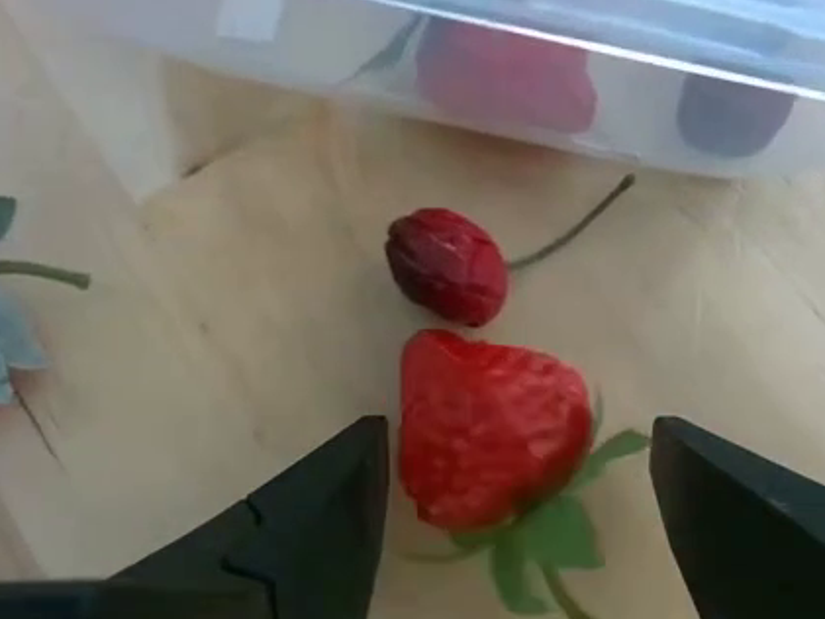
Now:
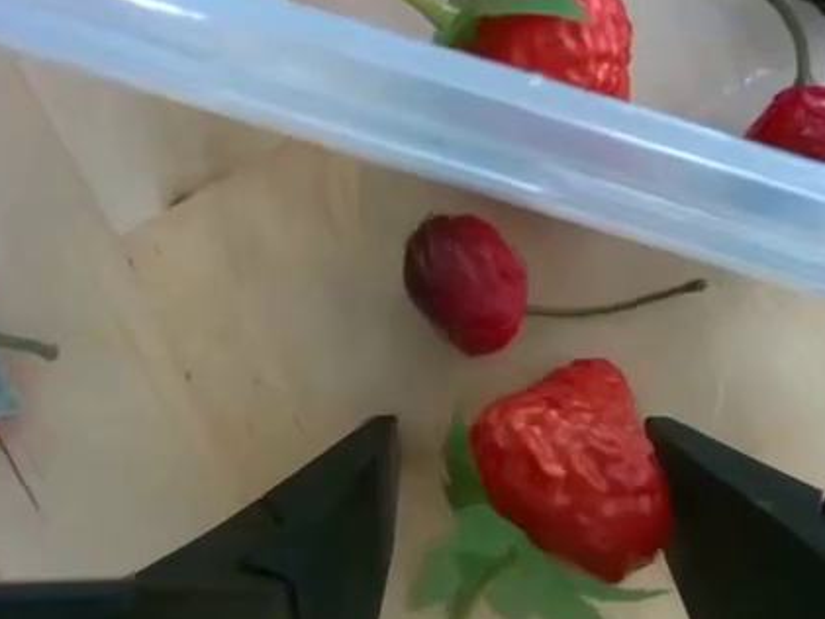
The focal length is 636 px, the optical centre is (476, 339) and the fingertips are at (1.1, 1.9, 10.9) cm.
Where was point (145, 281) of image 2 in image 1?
[163, 243]
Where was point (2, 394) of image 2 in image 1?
[27, 349]
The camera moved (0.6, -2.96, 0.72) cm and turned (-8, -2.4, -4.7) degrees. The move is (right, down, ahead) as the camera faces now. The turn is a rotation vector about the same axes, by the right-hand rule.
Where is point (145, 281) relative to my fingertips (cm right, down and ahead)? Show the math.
In image 1: (163, 243)
Lens distortion: small
Corrected for the turn = (163, 243) rotated by (8, 2.4, 4.7) degrees = (198, 127)
Shift in y = 127 - 281 = -154 px
Pixels from centre = 127 - 339 = -212 px
Depth = (focal length * move down - pixels from centre * move ahead) / shift = (636 * (-2.96) - (-212) * 0.72) / (-154) = (-1882.56 - (-152.64)) / (-154) = -1729.92 / (-154) = 11.2 cm
Right of the camera = (x - centre x) * depth / focal length = (145 - 476) * 11.2 / 636 = -5.8 cm
Down from the camera = (y - centre y) * depth / focal length = (281 - 339) * 11.2 / 636 = -1.0 cm
From the fingertips = (right, down, depth) - fingertips = (-5.8, -1.0, 11.2) - (1.1, 1.9, 10.9) = (-6.9, -2.9, 0.3) cm
Between the fingers? no
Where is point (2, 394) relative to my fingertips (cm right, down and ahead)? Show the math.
In image 1: (27, 349)
Lens distortion: small
Corrected for the turn = (27, 349) rotated by (8, 2.4, 4.7) degrees = (65, 226)
Shift in y = 226 - 394 = -168 px
Pixels from centre = 226 - 339 = -113 px
Depth = (focal length * move down - pixels from centre * move ahead) / shift = (636 * (-2.96) - (-113) * 0.72) / (-168) = (-1882.56 - (-81.36)) / (-168) = -1801.2 / (-168) = 10.7 cm
Right of the camera = (x - centre x) * depth / focal length = (2 - 476) * 10.7 / 636 = -8.0 cm
Down from the camera = (y - centre y) * depth / focal length = (394 - 339) * 10.7 / 636 = 0.9 cm
From the fingertips = (right, down, depth) - fingertips = (-8.0, 0.9, 10.7) - (1.1, 1.9, 10.9) = (-9.1, -1.0, -0.2) cm
Between the fingers? no
